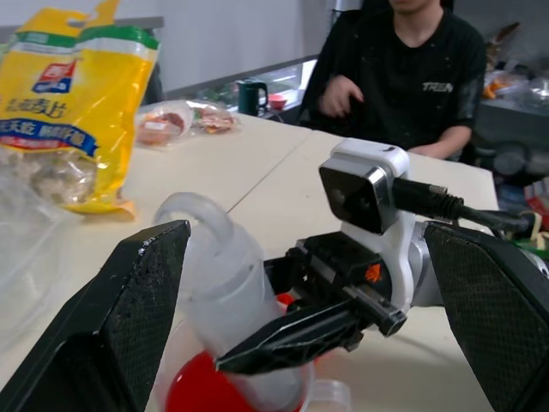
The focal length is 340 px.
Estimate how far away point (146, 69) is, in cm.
46.6
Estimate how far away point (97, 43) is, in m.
0.459
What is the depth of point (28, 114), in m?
0.433
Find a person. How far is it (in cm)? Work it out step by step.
Pixel: (412, 68)
Edges: (320, 51), (482, 89)
Size in the image = √((482 − 320)² + (89 − 51)²) = 166 px
True size ≈ 46.3 cm
Depth = focal length × true size ÷ size in the image = 340 × 46.3 ÷ 166 = 94.8 cm
